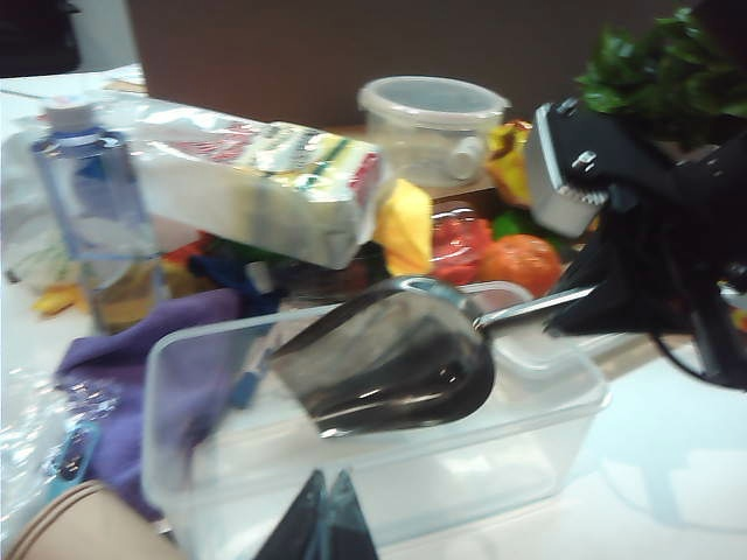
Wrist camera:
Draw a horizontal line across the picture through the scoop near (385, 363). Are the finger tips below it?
yes
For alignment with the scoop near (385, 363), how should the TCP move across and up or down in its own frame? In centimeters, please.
0.9cm right; 15.1cm down
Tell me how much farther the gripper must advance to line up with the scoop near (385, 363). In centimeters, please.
23.2cm
